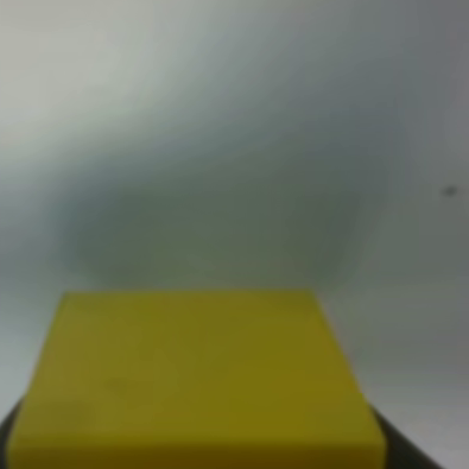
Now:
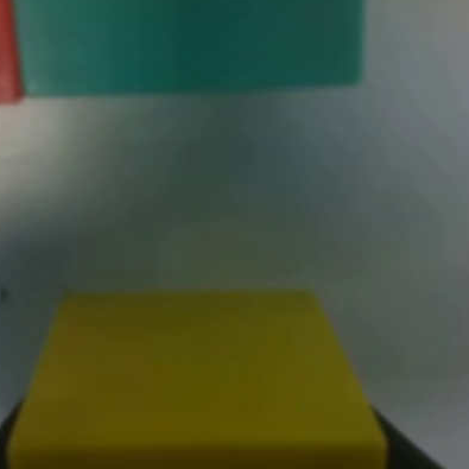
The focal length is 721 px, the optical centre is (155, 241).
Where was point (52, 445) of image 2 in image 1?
moved
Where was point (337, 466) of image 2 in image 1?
moved
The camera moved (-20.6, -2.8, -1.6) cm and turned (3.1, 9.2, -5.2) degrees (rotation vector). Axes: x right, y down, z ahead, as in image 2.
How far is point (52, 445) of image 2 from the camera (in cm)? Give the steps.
Same point in image 1: it moved, so can't triangulate
Estimated depth ~ 7.7 cm
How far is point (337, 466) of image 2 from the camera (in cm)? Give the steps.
Same point in image 1: it moved, so can't triangulate
Estimated depth ~ 7.8 cm
